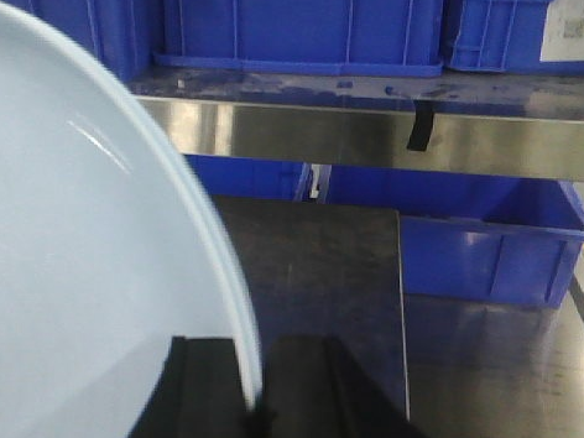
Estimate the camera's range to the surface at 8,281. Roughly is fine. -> around 6 inches
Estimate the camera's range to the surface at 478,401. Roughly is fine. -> around 38 inches
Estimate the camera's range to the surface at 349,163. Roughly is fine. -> around 24 inches
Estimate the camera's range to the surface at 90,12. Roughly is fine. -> around 25 inches
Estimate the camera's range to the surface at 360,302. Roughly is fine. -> around 19 inches
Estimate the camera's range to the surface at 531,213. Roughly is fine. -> around 55 inches
